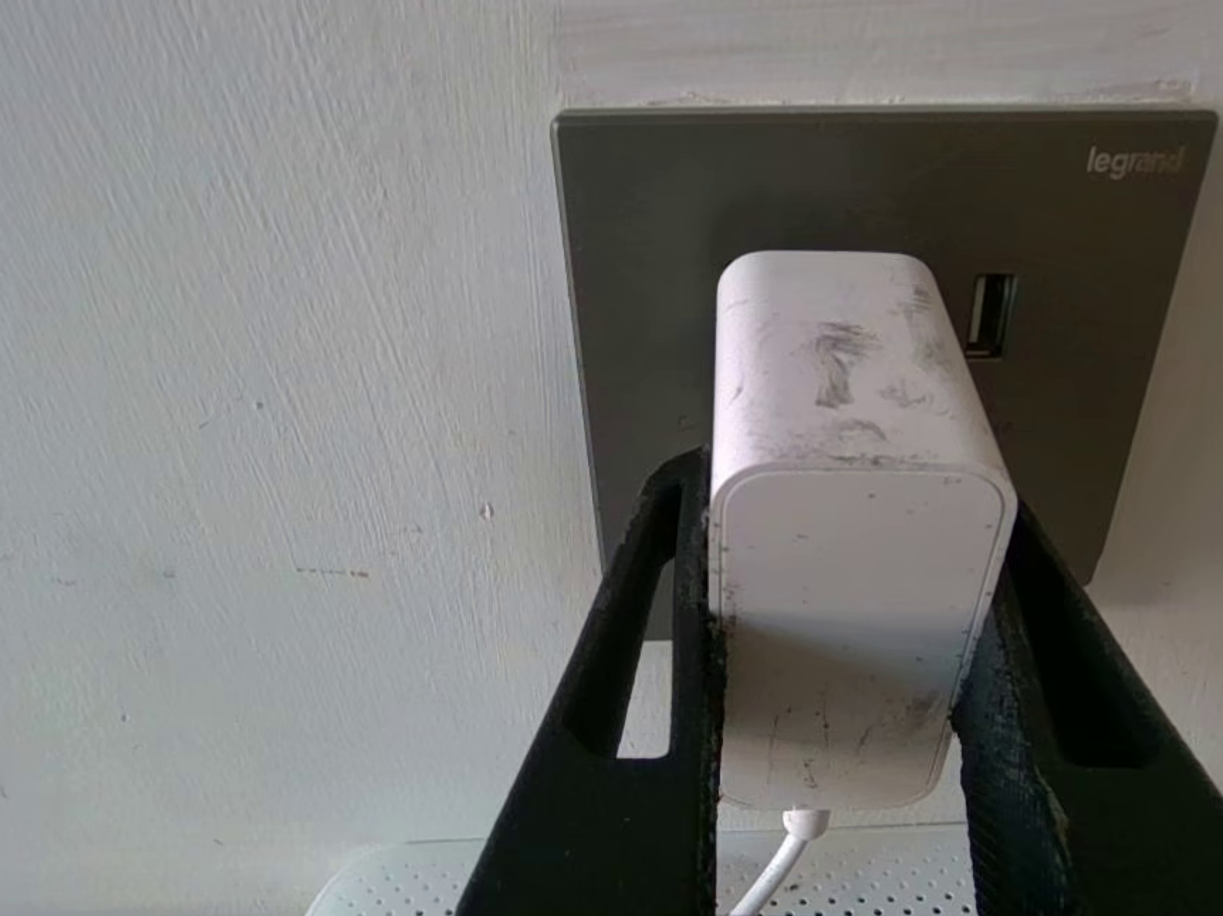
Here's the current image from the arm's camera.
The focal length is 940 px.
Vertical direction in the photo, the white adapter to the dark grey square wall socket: up.
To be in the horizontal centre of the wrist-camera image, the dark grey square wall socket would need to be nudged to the left.
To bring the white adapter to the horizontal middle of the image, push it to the left.
